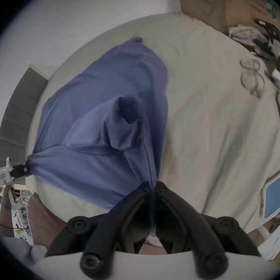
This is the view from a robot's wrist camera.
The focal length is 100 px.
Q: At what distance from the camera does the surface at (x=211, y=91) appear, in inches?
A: 5 in.
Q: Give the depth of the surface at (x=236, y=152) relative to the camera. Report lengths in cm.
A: 10 cm.
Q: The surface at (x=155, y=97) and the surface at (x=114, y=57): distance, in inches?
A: 8 in.
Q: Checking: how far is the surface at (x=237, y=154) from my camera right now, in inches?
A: 4 in.
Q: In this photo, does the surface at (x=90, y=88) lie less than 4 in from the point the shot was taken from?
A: No.
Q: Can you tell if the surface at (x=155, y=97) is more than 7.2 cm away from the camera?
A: Yes.
